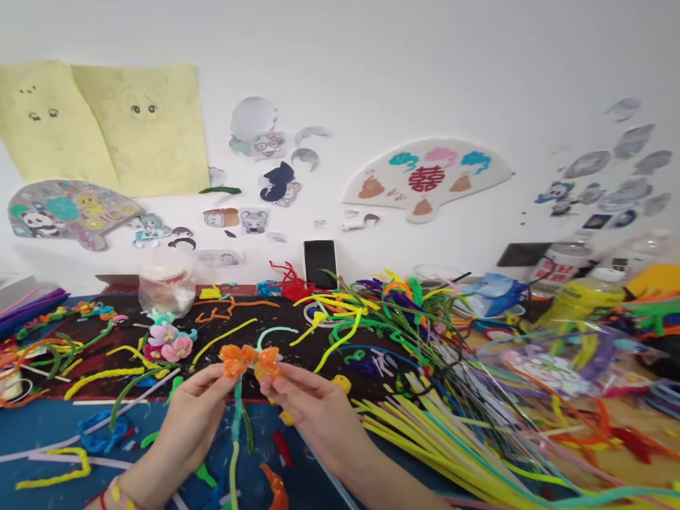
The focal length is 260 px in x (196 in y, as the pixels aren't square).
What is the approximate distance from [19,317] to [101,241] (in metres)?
0.259

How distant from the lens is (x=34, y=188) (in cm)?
39.7

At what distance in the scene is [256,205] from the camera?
564 mm

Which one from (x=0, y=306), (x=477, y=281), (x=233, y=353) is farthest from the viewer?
(x=477, y=281)

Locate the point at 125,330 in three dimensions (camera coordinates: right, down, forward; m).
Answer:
(-0.406, 0.200, 0.421)

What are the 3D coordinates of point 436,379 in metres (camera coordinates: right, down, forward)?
(0.127, 0.236, 0.450)

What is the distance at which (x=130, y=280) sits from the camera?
58.8 centimetres

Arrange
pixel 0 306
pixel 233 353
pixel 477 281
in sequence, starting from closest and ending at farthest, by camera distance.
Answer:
1. pixel 233 353
2. pixel 0 306
3. pixel 477 281

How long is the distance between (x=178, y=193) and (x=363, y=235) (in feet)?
1.472

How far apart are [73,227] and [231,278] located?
1.384 ft

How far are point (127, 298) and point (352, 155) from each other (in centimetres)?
66.2

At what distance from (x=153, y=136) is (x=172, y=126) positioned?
0.047 metres

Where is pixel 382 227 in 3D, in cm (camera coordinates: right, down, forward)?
(9.0, -8.4, 68.4)

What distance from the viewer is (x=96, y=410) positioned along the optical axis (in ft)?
0.939

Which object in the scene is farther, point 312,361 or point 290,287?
point 290,287

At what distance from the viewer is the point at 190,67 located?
1.266 ft

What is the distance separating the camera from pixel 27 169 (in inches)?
14.81

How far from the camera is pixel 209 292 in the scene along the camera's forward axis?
0.585 meters

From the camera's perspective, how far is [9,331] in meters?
0.336

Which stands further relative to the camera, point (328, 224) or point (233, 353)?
point (328, 224)

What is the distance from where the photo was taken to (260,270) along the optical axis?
67.2cm

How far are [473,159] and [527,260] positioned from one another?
41.1cm
